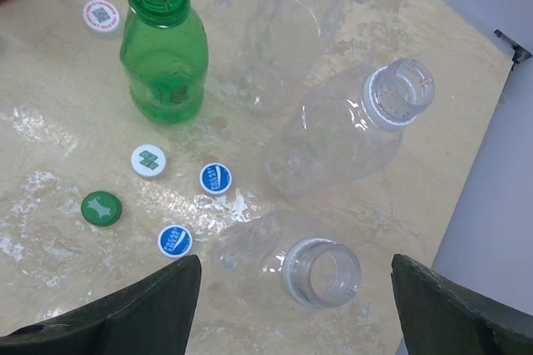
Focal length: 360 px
How far am I from the green cap at pixel 100,206, measured at the fingertips?
A. 12.2in
B. 8.7in

B. 8.7in

Fingertips to the green bottle, what's the distance?
A. 6.2in
B. 15.5in
C. 24.4in
D. 9.8in

A. 6.2in

gripper has to go right for the white cap at pixel 148,159?
A. No
B. Yes

A. No

Depth to the white cap at pixel 148,159, please.
A. 26.4in
B. 12.3in

B. 12.3in

